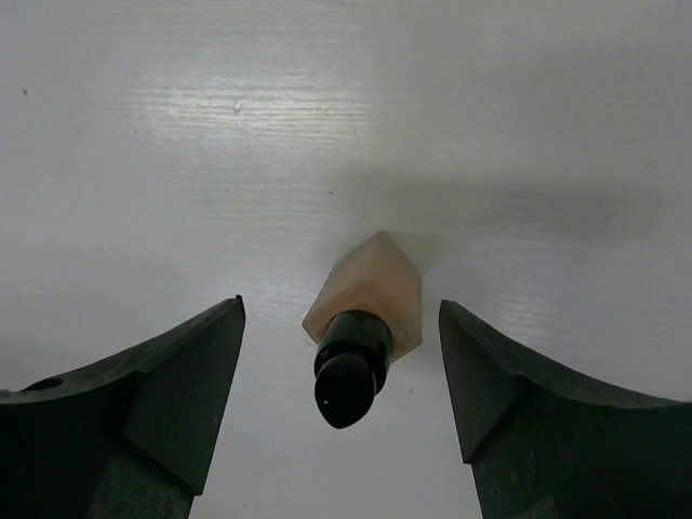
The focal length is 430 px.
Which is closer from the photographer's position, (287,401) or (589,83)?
(589,83)

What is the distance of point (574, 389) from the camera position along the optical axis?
0.07 metres

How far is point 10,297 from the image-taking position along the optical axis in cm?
24.4

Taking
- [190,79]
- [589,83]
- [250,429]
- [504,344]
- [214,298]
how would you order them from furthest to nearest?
1. [250,429]
2. [214,298]
3. [190,79]
4. [589,83]
5. [504,344]

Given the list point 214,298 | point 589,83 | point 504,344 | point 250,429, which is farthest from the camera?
point 250,429

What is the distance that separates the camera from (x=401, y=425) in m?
0.23

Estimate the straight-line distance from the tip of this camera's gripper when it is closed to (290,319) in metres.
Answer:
0.08

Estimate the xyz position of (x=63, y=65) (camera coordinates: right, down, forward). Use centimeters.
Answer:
(-13.8, -9.0, 19.7)

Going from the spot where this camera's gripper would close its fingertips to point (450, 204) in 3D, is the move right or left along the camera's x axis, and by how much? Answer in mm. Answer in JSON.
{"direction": "right", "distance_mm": 49}

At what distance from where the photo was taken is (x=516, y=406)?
0.257ft

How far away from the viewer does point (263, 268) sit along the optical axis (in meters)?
0.22

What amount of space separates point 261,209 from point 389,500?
0.19m

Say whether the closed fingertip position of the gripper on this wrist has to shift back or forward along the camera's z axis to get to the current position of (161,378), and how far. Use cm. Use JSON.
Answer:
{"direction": "back", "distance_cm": 5.9}

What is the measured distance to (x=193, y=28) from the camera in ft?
0.60

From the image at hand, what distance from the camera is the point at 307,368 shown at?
0.759 feet

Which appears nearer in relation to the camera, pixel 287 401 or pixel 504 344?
pixel 504 344

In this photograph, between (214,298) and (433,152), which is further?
(214,298)

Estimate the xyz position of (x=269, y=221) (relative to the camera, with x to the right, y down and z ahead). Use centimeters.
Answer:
(-4.2, -1.7, 20.8)

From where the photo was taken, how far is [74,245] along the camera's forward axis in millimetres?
227

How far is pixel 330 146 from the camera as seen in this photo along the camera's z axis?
0.19m

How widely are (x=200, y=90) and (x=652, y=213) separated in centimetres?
20.8

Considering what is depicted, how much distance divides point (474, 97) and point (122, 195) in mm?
176

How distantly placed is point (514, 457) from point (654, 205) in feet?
0.51

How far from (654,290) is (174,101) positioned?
0.24 metres

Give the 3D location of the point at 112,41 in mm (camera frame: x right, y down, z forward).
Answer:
(-110, -98, 191)

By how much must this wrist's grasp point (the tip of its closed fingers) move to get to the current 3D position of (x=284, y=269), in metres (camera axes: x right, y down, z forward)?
(-0.030, -0.012, 0.066)

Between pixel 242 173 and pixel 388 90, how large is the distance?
0.08 m
